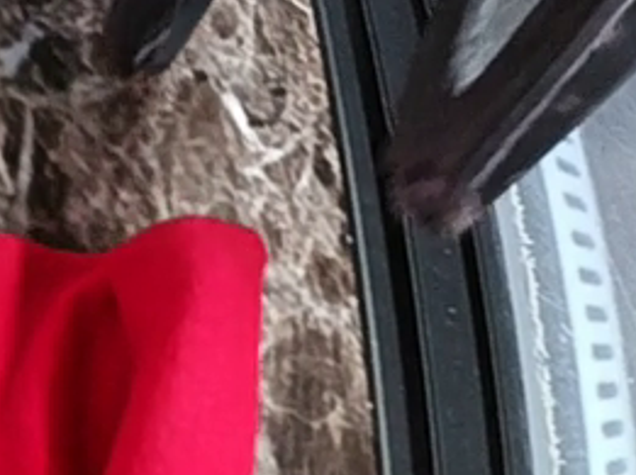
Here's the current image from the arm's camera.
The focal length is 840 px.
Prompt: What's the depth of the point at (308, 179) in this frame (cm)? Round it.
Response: That's 15 cm.

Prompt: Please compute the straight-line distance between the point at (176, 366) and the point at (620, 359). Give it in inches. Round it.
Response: approx 7 in

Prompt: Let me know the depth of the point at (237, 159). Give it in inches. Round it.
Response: About 5 in.

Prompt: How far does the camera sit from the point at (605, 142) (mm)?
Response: 283 mm, roughly.

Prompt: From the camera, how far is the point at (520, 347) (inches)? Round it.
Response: Depth: 8 in.

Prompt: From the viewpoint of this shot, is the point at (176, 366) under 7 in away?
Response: Yes.

